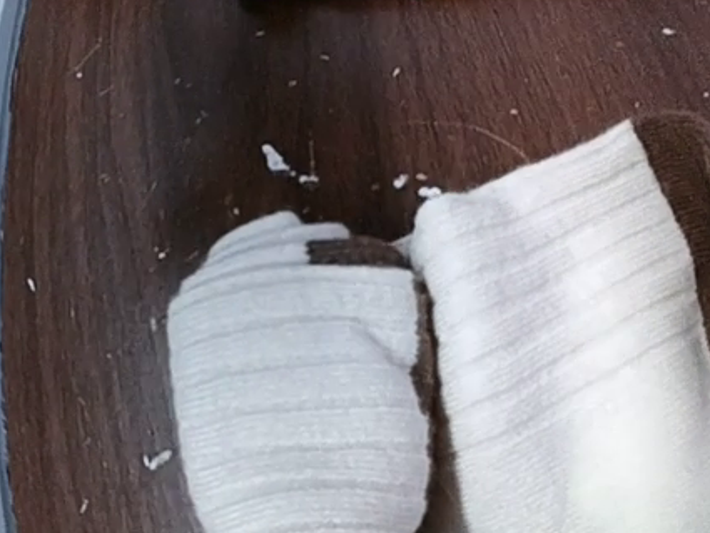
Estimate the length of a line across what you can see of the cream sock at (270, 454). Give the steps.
Real size ≈ 3.6 cm
Opposite edges: (185, 461), (426, 442)
Size in pixels = √((426 − 185)² + (461 − 442)²) = 242 px
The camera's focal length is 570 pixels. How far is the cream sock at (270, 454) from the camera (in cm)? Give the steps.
Distance = focal length × real size / size in pixels = 570 × 3.6 / 242 = 8.5 cm
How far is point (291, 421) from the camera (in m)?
0.078
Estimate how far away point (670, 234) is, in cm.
8.5
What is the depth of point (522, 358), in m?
0.086
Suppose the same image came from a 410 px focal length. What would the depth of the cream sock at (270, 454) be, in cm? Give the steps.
Distance = focal length × real size / size in pixels = 410 × 3.6 / 242 = 6.1 cm
